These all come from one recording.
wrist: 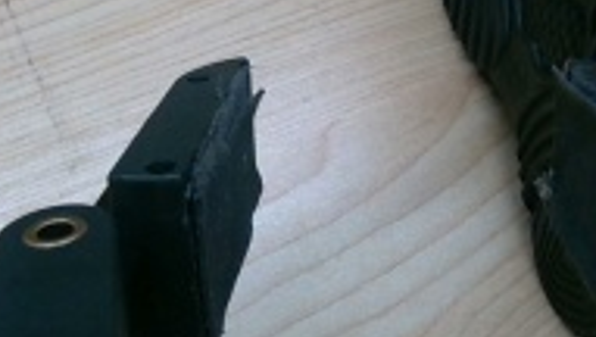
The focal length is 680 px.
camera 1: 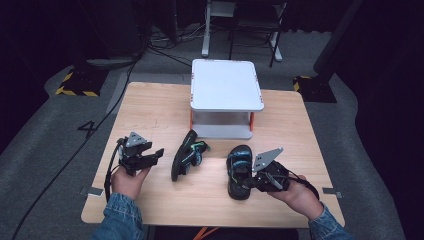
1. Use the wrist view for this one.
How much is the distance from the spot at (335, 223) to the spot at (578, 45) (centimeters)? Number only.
7.8
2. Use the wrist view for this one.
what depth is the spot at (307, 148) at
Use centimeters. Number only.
19.8
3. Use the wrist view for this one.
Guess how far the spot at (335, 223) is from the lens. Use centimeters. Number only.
18.6
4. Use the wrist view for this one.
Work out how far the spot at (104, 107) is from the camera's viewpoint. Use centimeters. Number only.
20.4
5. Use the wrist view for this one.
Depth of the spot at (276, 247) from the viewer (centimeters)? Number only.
18.3
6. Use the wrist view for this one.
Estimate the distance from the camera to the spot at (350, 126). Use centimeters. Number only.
20.2
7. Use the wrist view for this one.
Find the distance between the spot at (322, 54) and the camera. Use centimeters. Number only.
21.6
